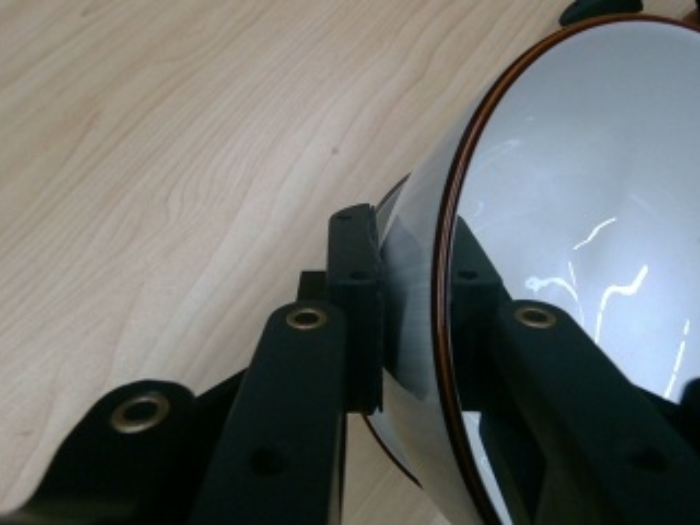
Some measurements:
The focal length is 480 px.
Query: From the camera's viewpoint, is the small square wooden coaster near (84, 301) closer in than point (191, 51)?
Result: Not in this picture
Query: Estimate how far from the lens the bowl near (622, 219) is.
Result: ~0.161m
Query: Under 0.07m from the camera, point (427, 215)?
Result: No
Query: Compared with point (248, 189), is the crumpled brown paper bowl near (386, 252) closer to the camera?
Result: Not in view
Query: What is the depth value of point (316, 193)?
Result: ~0.256m
